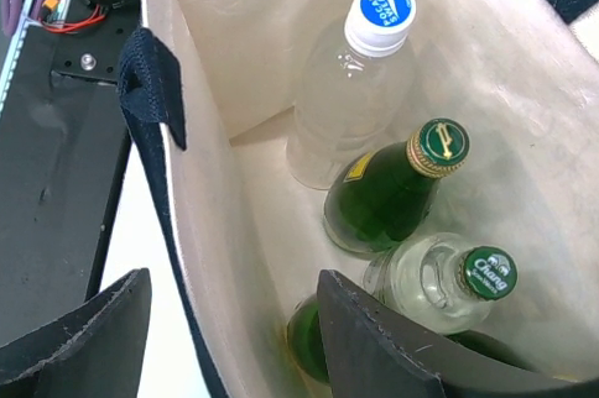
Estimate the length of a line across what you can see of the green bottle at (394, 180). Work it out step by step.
Real span ≈ 5.0 cm
Edge pixels: (368, 154), (426, 213)
Apparent span = √((426 − 368)² + (213 − 154)²) = 83 px
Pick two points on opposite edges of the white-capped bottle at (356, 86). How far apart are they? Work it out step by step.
Real span ≈ 5.9 cm
Edge pixels: (307, 63), (398, 106)
Apparent span = √((398 − 307)² + (106 − 63)²) = 101 px
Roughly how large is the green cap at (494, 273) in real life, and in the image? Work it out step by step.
Real span ≈ 2.7 cm
Edge pixels: (461, 273), (516, 273)
Apparent span = 516 − 461 = 55 px
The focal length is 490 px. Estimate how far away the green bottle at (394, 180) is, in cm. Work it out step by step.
Distance from the camera = focal length × real span / apparent span = 490 × 5.0 / 83 = 29.5 cm
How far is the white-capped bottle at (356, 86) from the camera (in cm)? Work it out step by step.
Distance from the camera = focal length × real span / apparent span = 490 × 5.9 / 101 = 28.6 cm
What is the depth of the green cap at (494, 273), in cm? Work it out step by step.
Distance from the camera = focal length × real span / apparent span = 490 × 2.7 / 55 = 24.1 cm
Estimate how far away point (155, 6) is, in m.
0.18
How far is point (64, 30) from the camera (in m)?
0.45
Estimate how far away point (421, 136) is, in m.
0.24
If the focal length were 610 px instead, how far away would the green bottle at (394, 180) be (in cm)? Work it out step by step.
Distance from the camera = focal length × real span / apparent span = 610 × 5.0 / 83 = 36.7 cm
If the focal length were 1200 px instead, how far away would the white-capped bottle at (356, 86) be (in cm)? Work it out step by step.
Distance from the camera = focal length × real span / apparent span = 1200 × 5.9 / 101 = 70.1 cm
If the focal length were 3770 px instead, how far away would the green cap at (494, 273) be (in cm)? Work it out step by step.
Distance from the camera = focal length × real span / apparent span = 3770 × 2.7 / 55 = 185.1 cm
